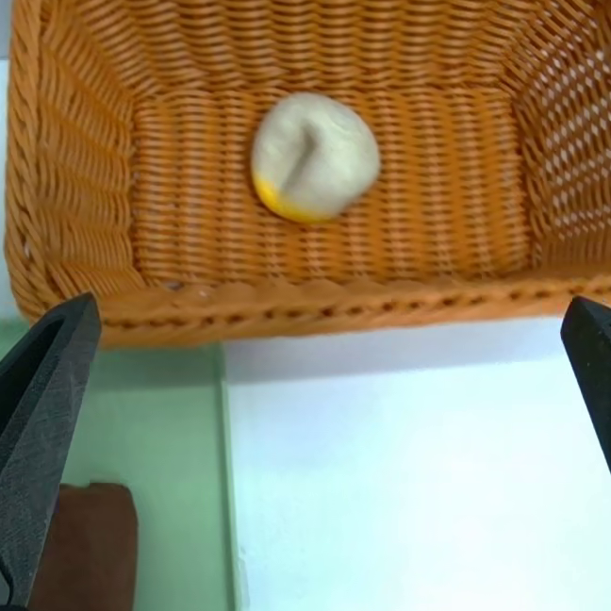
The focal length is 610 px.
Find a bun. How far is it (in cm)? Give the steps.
Pixel: (315, 156)
Edges: (264, 203), (354, 113)
Size in pixels = sqrt((354 - 264)^2 + (203 - 113)^2) = 127 px
Real size: about 6.5 cm
Depth = focal length * real size / size in pixels = 610 * 6.5 / 127 = 31.2 cm
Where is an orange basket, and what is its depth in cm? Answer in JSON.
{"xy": [72, 188], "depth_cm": 28.8}
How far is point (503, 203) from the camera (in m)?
0.342
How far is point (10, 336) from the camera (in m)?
0.335
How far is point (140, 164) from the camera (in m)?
0.338
